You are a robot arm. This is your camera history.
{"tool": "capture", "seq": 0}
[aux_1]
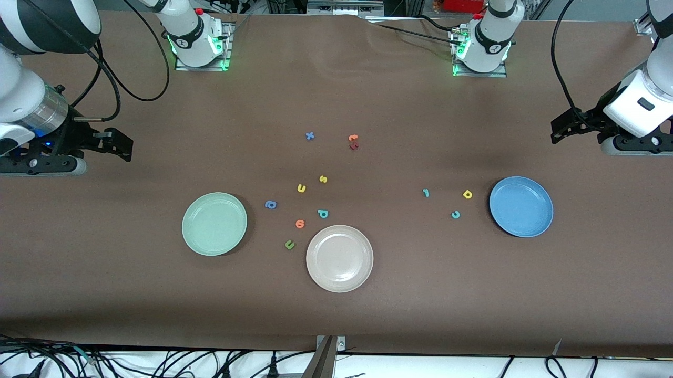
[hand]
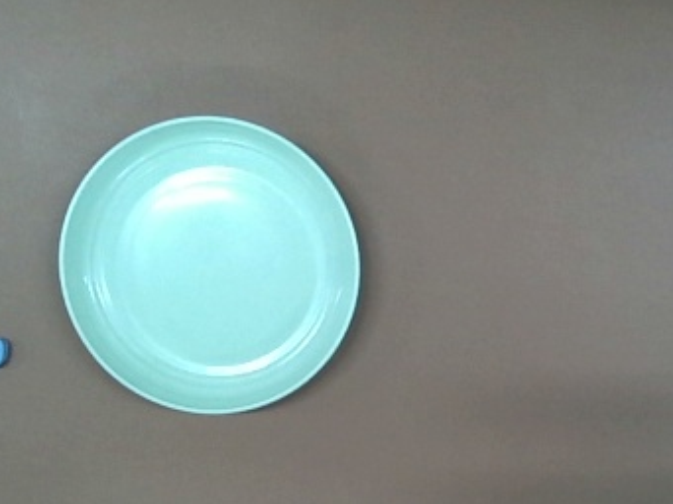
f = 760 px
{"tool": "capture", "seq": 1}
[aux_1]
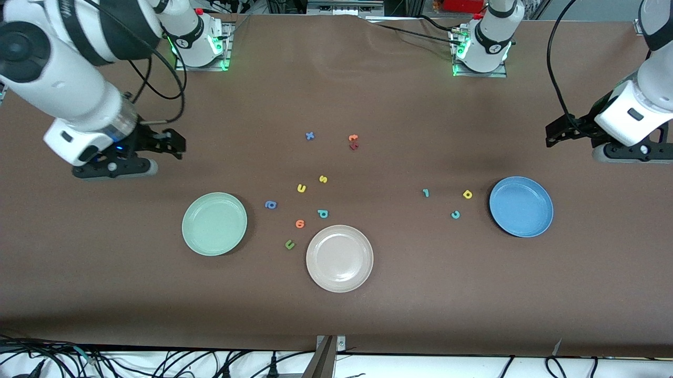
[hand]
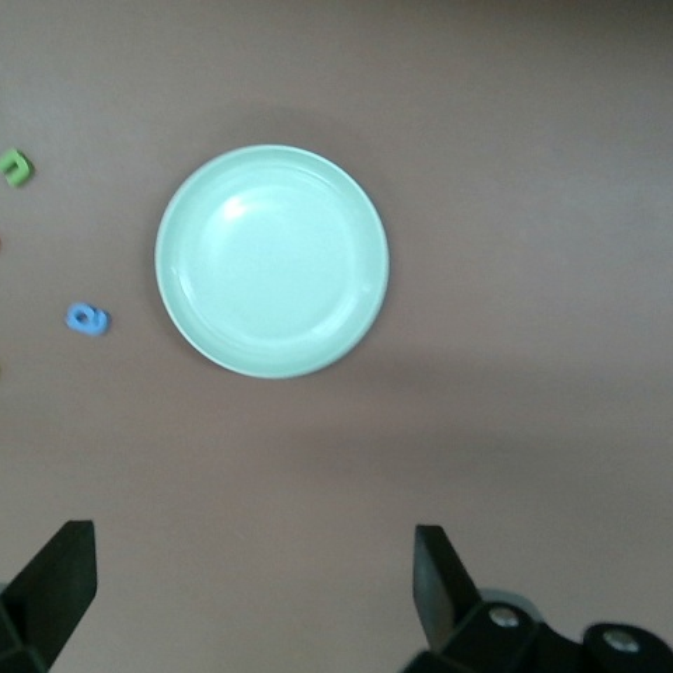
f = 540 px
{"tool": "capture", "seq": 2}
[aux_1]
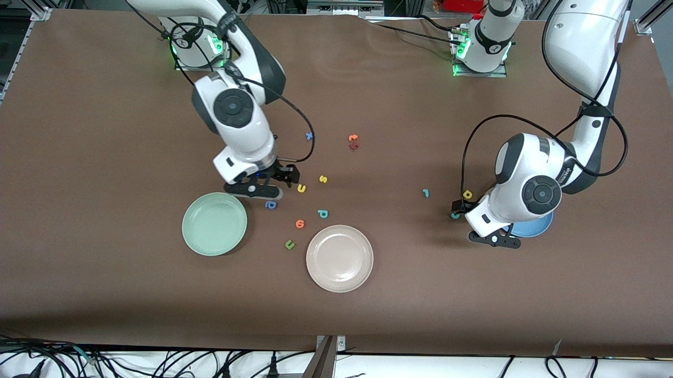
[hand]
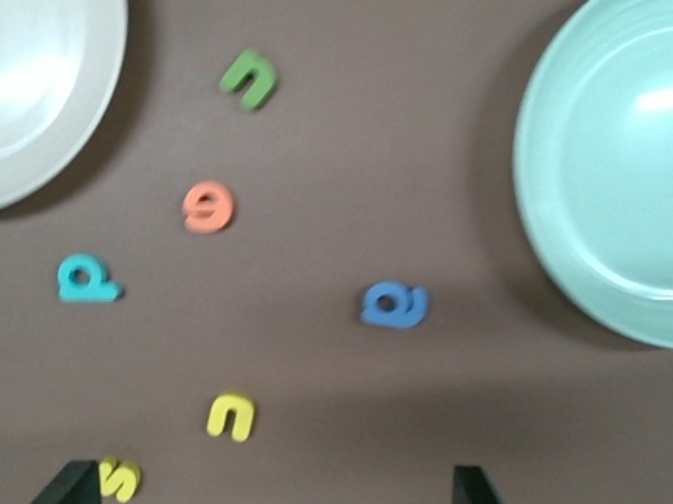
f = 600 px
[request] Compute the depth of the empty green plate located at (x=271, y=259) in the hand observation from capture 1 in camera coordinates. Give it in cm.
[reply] 48.8
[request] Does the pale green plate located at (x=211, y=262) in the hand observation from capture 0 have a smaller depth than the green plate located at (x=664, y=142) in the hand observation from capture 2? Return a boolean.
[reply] False
